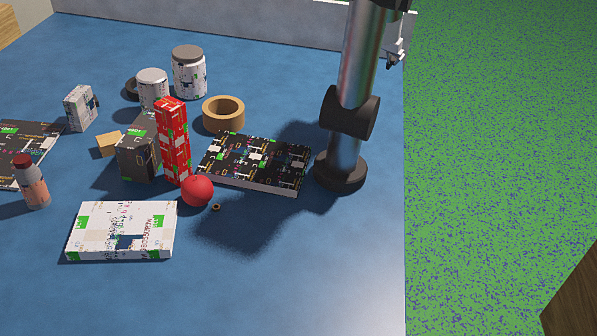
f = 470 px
Tell me the depth offset from the surface at column 12, row 301 to the book located at column 24, row 142. Measure in mm.
=> about 289mm
Tell me the depth offset from the box located at column 80, row 108 to the surface at column 212, row 86. Measure in mm.
=> about 226mm
Range to the surface at column 60, row 141 (mm)?
=> about 1087mm
Tell me the distance from the viewpoint to the block located at column 108, row 143. Measure in mm.
=> about 1046mm
Is the distance from the camera to the surface at column 22, row 240 greater than the distance to the surface at column 145, row 77?
=> nope
Work out how far the surface at column 39, row 49 is from the camera's viewpoint. Measure in mm.
=> about 1403mm
